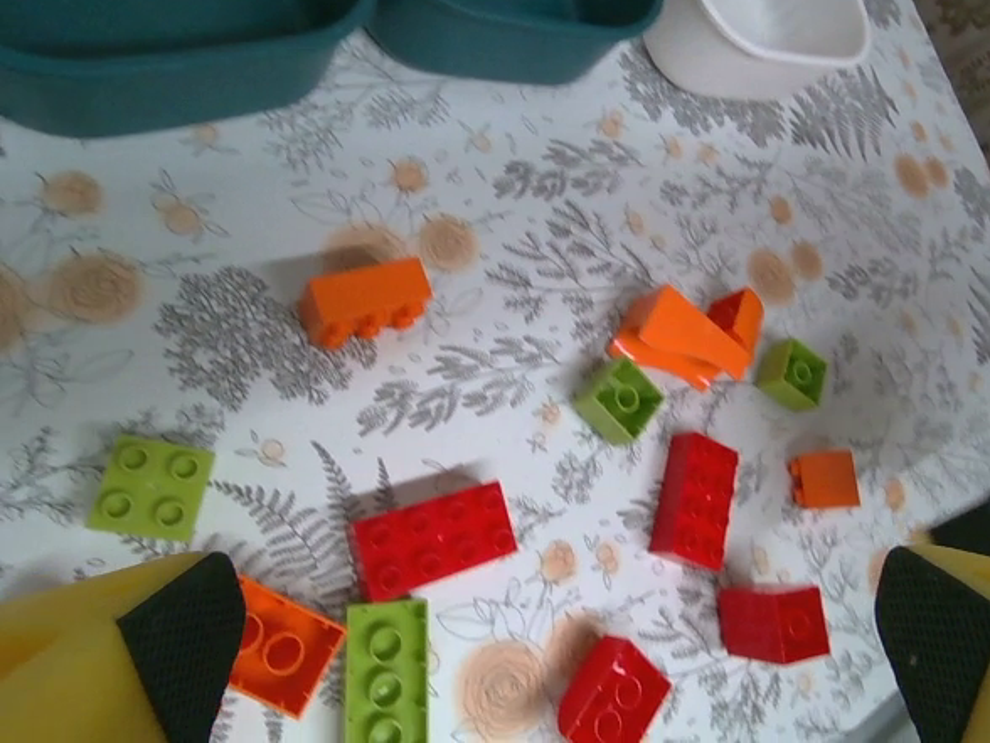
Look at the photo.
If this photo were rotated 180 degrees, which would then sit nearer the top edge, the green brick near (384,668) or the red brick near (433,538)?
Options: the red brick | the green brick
the green brick
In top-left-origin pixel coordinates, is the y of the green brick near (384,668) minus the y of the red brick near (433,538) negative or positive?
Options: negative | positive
positive
